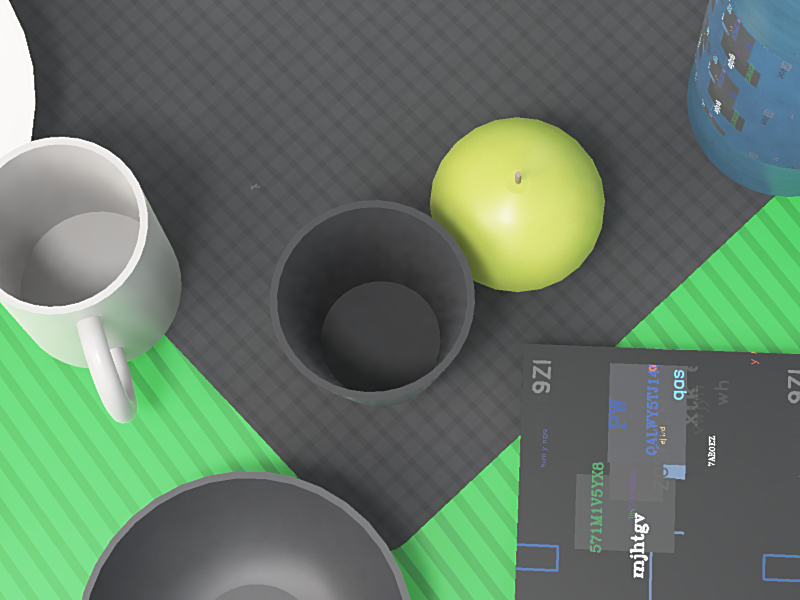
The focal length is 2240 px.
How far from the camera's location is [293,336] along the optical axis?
90.8 centimetres

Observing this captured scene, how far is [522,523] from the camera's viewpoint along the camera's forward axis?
930 millimetres

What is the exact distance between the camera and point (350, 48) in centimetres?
99.6

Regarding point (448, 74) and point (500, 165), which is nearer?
point (500, 165)

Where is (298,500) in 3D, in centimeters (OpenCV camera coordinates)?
(-4.1, 8.2, 91.5)

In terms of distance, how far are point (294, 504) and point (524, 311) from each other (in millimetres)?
133

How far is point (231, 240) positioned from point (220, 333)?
0.137 ft

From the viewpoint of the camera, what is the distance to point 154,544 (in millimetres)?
921

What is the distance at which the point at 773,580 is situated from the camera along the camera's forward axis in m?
0.92

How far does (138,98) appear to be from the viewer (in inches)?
39.14

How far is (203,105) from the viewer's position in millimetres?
992

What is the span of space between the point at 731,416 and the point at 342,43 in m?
0.24

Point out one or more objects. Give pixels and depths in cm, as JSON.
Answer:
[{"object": "mug", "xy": [80, 254], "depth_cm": 97.4}]

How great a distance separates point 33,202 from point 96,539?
0.14 meters

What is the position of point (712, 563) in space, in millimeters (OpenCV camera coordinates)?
(129, 108, 923)

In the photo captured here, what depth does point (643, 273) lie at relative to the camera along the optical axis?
966 mm
